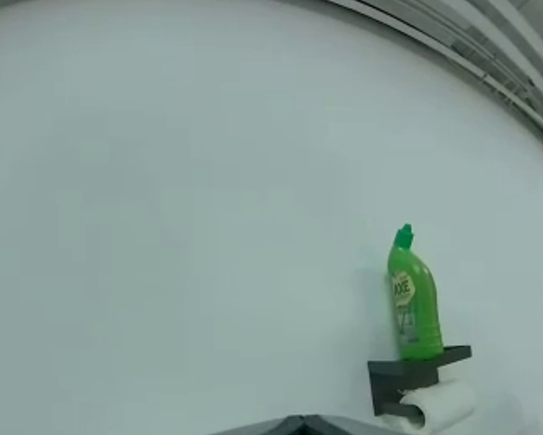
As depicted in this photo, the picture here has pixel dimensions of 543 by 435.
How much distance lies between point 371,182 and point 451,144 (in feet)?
1.579

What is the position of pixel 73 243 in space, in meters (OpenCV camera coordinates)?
(-0.302, 0.023, 0.344)

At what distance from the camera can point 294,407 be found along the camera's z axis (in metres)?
0.297

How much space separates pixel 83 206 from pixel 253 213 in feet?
0.916

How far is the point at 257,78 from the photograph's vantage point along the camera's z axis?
2.062 ft

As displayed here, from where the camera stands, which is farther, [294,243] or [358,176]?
[358,176]

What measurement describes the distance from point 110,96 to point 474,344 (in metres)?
0.965

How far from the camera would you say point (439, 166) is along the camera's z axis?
0.675 m

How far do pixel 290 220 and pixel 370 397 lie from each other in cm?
33.7

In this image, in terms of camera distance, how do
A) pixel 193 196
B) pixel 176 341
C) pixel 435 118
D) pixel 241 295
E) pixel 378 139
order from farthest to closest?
pixel 435 118, pixel 378 139, pixel 193 196, pixel 241 295, pixel 176 341

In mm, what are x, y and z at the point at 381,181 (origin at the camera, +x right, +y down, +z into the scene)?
(249, -91, 563)

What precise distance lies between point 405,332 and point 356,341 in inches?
3.43

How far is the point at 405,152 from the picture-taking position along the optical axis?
64.8 cm

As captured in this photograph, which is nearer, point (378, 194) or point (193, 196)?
point (193, 196)

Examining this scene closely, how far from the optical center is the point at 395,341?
0.384 meters

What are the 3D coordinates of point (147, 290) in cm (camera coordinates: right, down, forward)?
(-17.9, 9.7, 33.7)

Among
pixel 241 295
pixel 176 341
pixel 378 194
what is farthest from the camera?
pixel 378 194

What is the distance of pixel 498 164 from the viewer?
86.2 cm

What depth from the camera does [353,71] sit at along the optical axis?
786 millimetres

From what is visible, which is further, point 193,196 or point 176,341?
point 193,196

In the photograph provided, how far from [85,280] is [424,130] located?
93.3 centimetres

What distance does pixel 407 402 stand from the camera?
272mm

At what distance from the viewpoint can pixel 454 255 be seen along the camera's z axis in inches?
20.66
